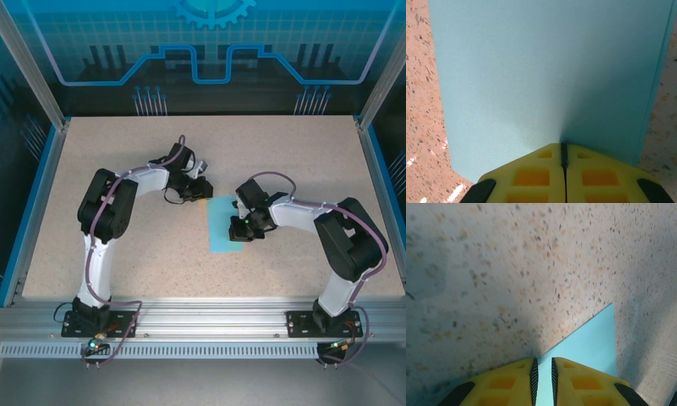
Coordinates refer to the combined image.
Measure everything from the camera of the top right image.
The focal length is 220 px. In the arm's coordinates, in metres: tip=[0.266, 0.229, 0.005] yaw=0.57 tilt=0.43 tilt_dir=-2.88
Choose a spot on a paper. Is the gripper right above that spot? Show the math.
Paper: at (551, 37)
Where the gripper would land: (566, 154)
Offset right in the image ~ -0.006 m
Offset up in the image ~ 0.049 m
Image right, in the arm's axes = (cos(yaw), sin(yaw)) = (cos(0.57), sin(0.57)) = (0.842, 0.540)
Image up, in the arm's axes = (-sin(yaw), cos(yaw)) = (-0.540, 0.842)
Move = offset right * image right + offset up * image up = -0.006 * (0.842, 0.540) + 0.049 * (-0.540, 0.842) = (-0.032, 0.038) m
Goal = tip + move = (0.266, 0.229) + (-0.032, 0.038) = (0.234, 0.267) m
Length of the move = sqrt((-0.032)**2 + 0.038**2) = 0.050 m
Lined up (within 0.02 m)? 0.050 >= 0.02, so no
